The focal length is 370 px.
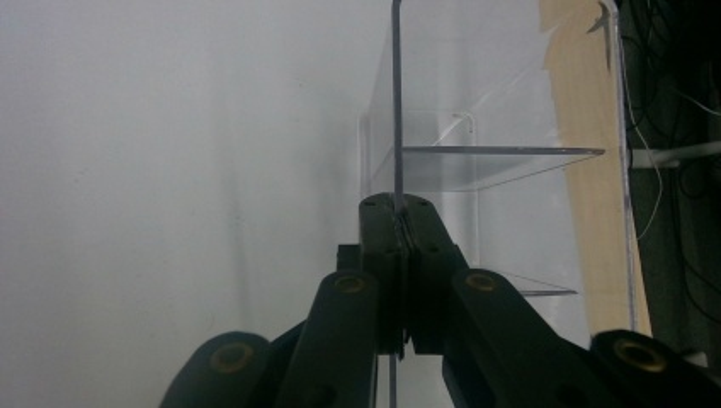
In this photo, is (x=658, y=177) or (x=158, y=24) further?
(x=658, y=177)

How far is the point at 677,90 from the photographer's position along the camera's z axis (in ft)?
4.207

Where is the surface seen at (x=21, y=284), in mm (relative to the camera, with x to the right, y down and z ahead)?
(-129, 31, 140)

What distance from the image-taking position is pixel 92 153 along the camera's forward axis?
15.3 cm

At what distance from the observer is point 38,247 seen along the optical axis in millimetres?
143

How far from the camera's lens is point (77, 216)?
5.85 inches

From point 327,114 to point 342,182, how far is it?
3.7 centimetres

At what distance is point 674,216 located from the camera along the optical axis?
4.222ft

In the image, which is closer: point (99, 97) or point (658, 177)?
point (99, 97)

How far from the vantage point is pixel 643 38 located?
4.229 feet

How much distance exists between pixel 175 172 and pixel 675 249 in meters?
1.633

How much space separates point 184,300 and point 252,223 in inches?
1.73

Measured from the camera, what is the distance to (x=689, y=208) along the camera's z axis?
132.3 centimetres

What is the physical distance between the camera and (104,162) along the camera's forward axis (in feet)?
0.505

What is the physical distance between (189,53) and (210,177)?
0.059 meters

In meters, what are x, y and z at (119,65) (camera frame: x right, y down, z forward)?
(-0.104, -0.060, 0.159)

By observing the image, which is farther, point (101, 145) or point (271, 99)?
point (271, 99)

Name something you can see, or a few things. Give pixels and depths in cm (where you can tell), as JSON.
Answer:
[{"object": "box", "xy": [500, 109]}, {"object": "table", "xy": [170, 170], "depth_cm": 16.3}]
